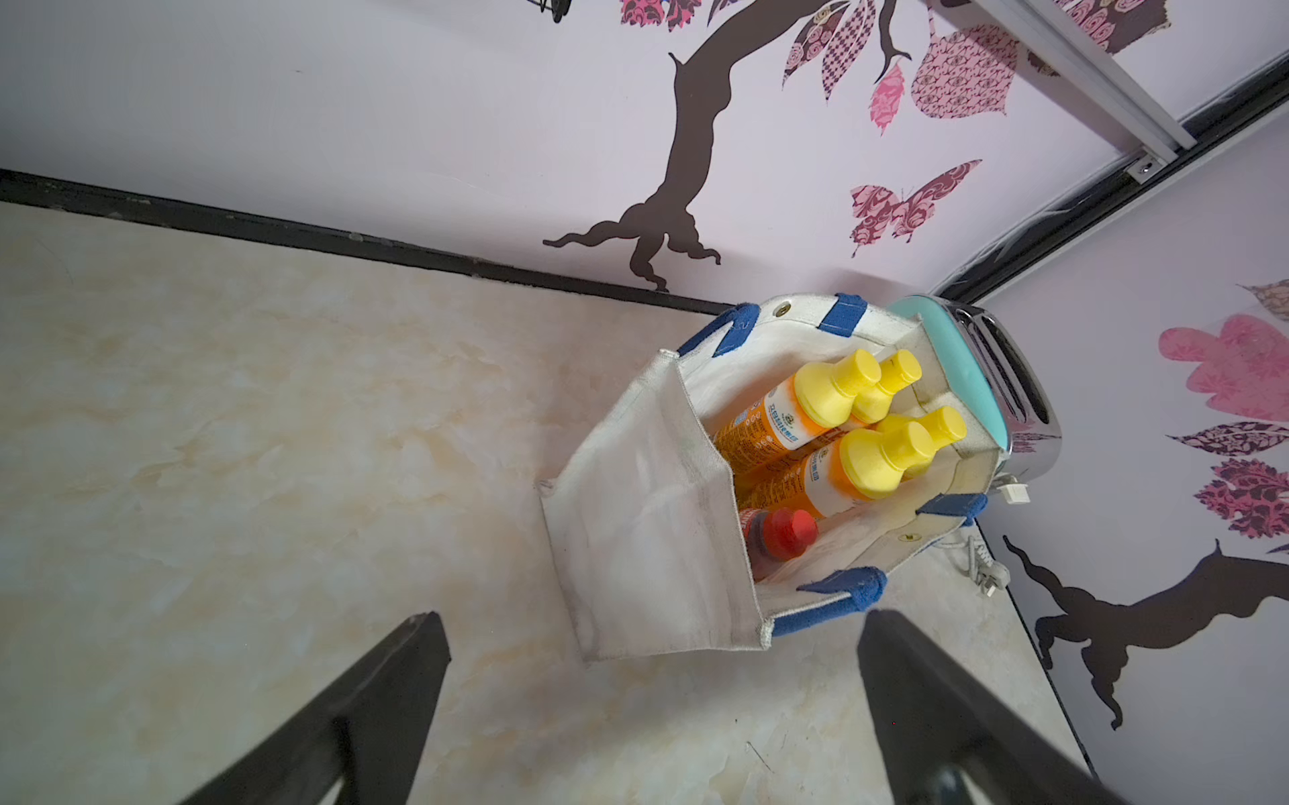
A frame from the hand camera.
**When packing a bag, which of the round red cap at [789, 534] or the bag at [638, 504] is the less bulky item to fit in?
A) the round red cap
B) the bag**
A) the round red cap

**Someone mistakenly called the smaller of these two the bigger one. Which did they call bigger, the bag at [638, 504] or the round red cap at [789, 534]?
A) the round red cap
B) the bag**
A) the round red cap

